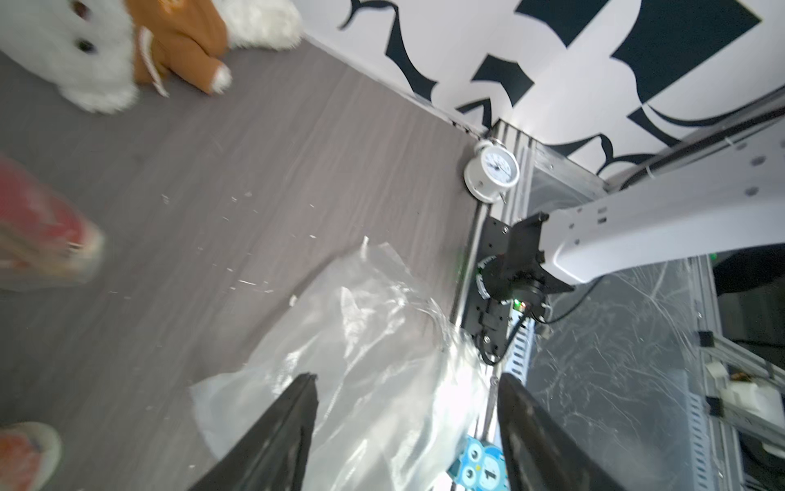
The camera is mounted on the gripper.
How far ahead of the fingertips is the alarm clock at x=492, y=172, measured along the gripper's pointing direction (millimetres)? 393
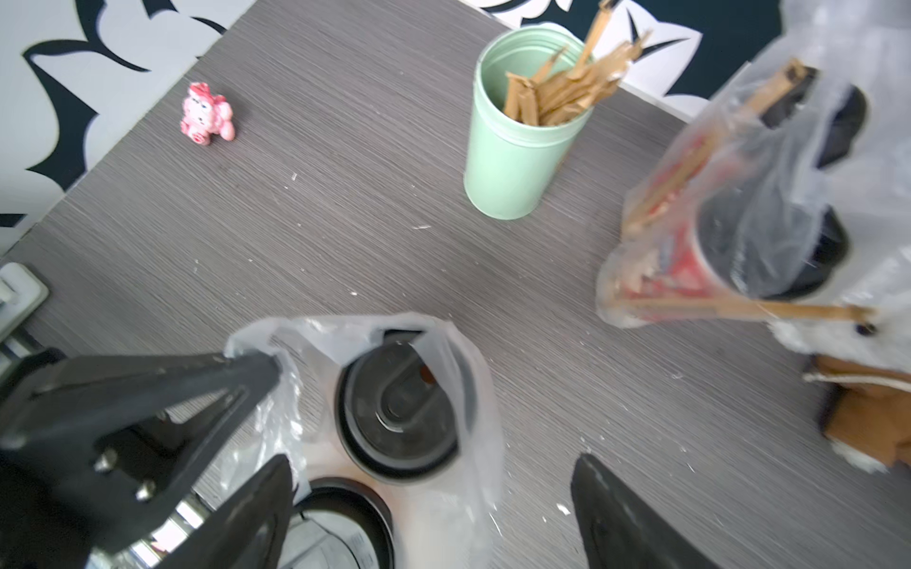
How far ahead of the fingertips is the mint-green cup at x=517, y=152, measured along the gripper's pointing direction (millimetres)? 249
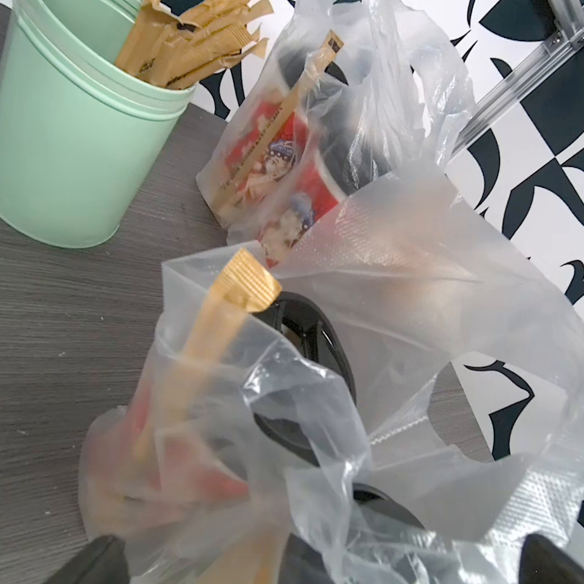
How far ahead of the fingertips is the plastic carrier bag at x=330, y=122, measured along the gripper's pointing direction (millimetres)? 305
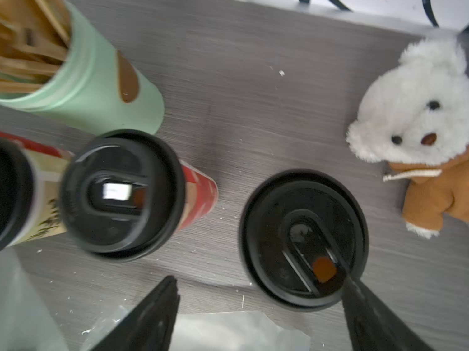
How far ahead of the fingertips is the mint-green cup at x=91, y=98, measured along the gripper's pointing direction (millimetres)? 156
